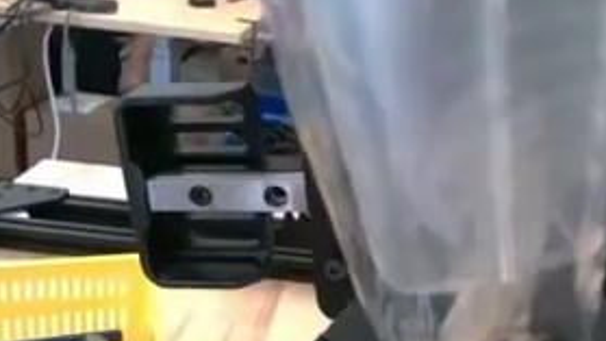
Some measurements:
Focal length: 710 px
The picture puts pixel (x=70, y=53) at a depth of 2.30 metres.
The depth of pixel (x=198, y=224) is 0.20 metres.
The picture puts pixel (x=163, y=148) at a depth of 0.19 metres.
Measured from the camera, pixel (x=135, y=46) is 2.09 metres away.
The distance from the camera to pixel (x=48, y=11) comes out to 1.82 metres.
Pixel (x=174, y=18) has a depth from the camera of 1.86 metres.
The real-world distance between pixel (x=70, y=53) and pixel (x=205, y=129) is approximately 2.24 metres.
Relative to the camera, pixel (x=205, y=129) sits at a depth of 0.19 metres.
